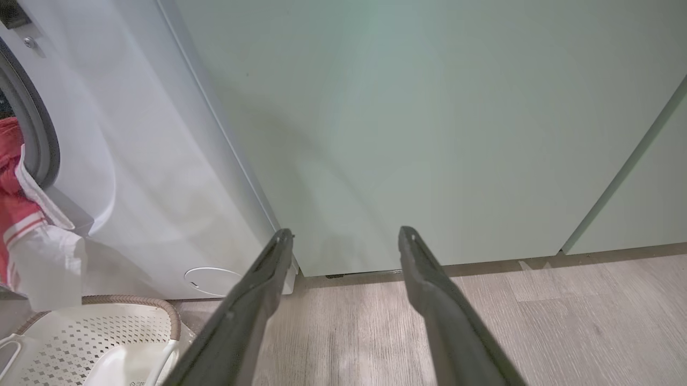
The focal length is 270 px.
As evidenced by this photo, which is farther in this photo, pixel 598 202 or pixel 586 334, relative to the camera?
pixel 586 334

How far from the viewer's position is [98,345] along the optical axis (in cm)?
44.5

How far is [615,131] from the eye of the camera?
0.808 ft

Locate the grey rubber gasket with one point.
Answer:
(39,134)

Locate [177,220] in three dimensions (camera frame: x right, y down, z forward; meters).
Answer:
(-0.204, 0.033, 0.320)

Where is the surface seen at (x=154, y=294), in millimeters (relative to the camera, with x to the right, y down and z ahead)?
(-352, 189, 479)

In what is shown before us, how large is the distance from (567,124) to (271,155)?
0.943 ft

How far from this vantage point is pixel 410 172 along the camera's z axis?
27.8cm

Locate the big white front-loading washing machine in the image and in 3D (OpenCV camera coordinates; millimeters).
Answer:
(139, 160), at (-201, -33, 254)

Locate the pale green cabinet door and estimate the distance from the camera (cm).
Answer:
(430, 134), 24.6 cm

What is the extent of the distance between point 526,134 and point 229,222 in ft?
1.12

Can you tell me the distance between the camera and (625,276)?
1.480 feet

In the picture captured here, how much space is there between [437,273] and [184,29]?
0.23 m

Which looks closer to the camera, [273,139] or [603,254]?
[273,139]

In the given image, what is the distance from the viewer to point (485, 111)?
23.0 centimetres

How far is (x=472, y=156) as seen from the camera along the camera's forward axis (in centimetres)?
26.5

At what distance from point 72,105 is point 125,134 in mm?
58

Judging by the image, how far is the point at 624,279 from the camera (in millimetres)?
447

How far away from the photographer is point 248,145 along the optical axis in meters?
0.25

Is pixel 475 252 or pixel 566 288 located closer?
pixel 475 252
